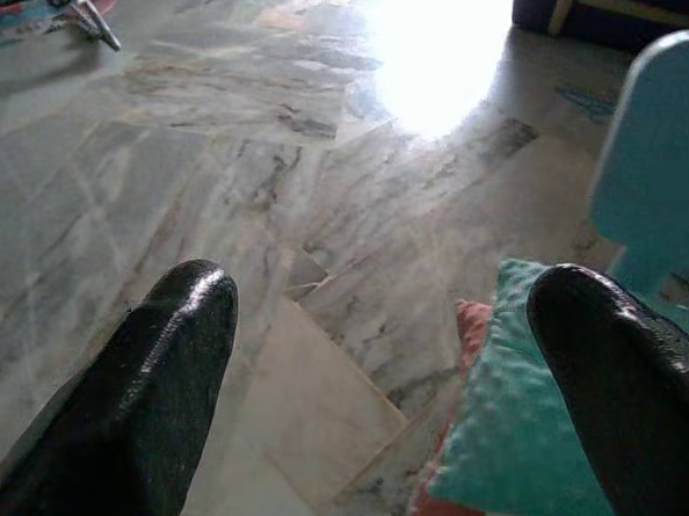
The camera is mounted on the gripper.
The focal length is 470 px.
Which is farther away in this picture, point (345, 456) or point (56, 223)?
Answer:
point (56, 223)
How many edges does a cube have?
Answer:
A cube has twelve edges.
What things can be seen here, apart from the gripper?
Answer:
Green and reddish cloth items, a light blue panel, a metal leg, a dark object
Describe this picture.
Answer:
Two black gripper fingers reach over a glossy, veined stone floor with bright light reflecting off it, and green and reddish cloth items lie at the lower right near a light blue panel.
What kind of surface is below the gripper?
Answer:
A shiny marble-like tiled floor
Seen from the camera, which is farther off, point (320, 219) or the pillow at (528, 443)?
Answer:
point (320, 219)
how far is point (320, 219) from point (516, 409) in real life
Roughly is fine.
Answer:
roughly 0.78 m
